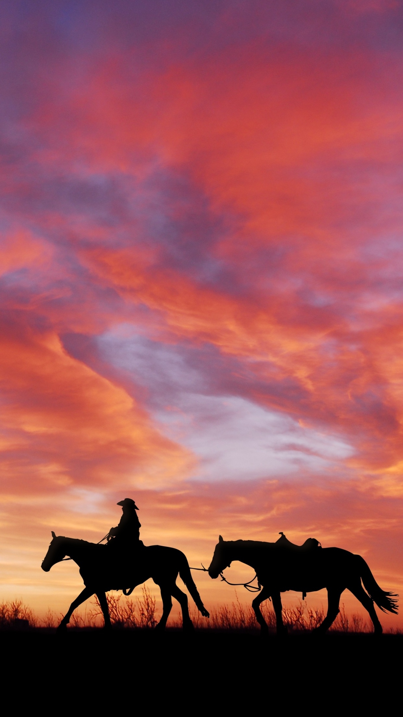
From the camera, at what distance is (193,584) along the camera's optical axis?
14.8 meters

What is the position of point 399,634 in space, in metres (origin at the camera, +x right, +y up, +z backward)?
(5.71, -7.95, -18.11)

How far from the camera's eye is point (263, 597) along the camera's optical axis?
14.1 metres

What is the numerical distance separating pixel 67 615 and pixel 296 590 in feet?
17.4

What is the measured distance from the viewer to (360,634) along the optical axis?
58.1ft

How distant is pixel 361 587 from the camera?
14680 mm

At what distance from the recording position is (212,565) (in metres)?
14.5

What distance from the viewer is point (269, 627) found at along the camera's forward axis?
19094mm

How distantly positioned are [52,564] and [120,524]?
182 centimetres

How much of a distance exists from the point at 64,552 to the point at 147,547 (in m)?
1.97

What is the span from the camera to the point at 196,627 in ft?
63.7

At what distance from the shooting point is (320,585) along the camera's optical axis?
1465cm

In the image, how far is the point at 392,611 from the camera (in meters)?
14.7

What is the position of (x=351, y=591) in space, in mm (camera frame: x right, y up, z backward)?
(3508, -5423, -14625)

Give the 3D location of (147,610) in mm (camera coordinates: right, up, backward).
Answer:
(-1726, -8040, -20031)
